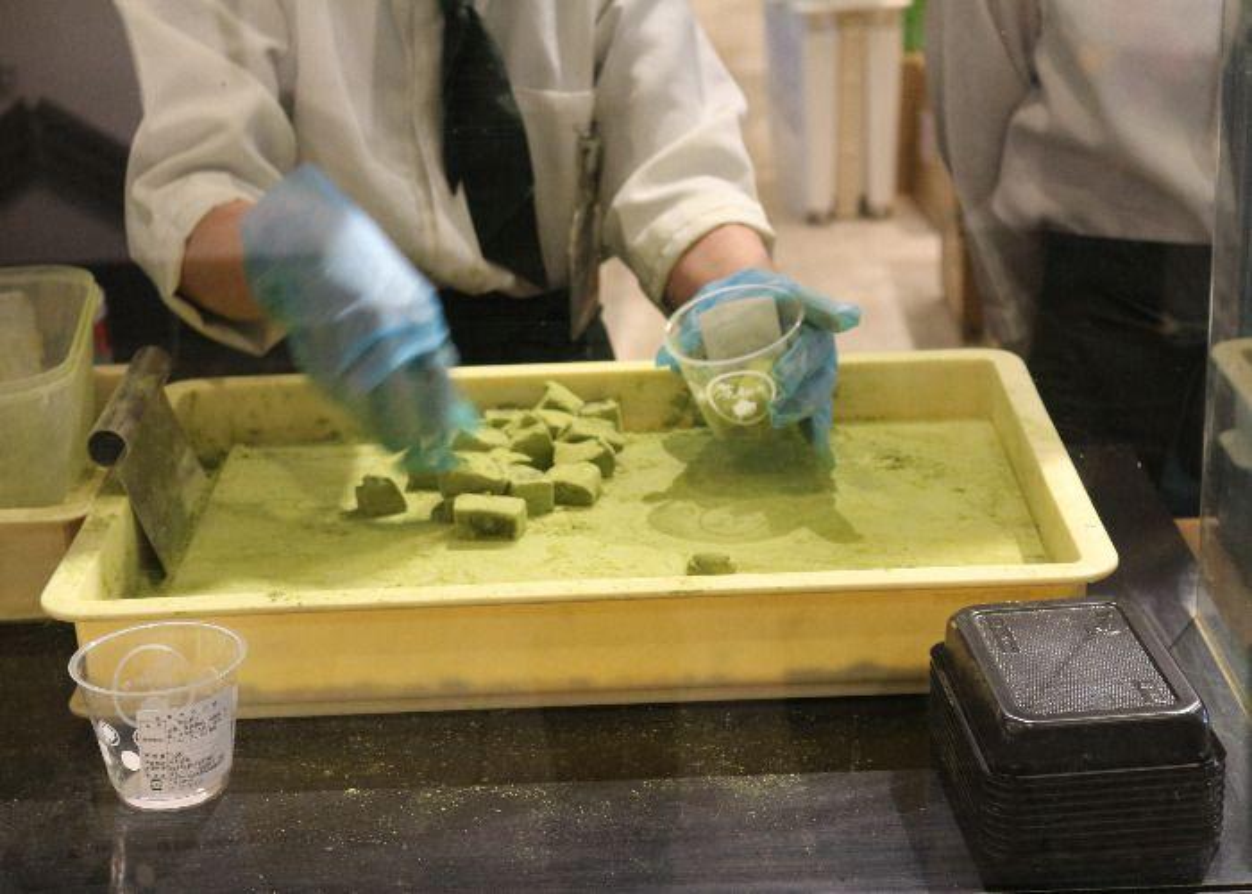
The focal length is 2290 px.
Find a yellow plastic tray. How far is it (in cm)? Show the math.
Location: (607, 610)
Opposite edges: (52, 610), (1108, 539)
Span in the image = sqrt((1108 - 52)^2 + (610 - 539)^2) = 1058 px
True span ≈ 57.7 cm
Distance = focal length * true span / span in the image = 2290 * 57.7 / 1058 = 124.9 cm
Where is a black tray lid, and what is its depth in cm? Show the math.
Location: (1070, 689)
Opposite edges: (945, 649), (1209, 732)
Span in the image = sqrt((1209 - 945)^2 + (732 - 649)^2) = 277 px
True span ≈ 13.7 cm
Distance = focal length * true span / span in the image = 2290 * 13.7 / 277 = 113.3 cm
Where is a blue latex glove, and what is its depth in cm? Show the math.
Location: (356, 315)
Opposite edges: (270, 190), (449, 465)
Span in the image = sqrt((449 - 270)^2 + (465 - 190)^2) = 328 px
True span ≈ 18.3 cm
Distance = focal length * true span / span in the image = 2290 * 18.3 / 328 = 127.8 cm
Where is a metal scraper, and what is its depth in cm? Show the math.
Location: (152, 456)
Opposite edges: (131, 360), (177, 565)
Span in the image = sqrt((177 - 131)^2 + (565 - 360)^2) = 210 px
True span ≈ 12.5 cm
Distance = focal length * true span / span in the image = 2290 * 12.5 / 210 = 136.3 cm
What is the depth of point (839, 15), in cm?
142.1
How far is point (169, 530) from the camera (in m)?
1.35
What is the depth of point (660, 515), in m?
1.38
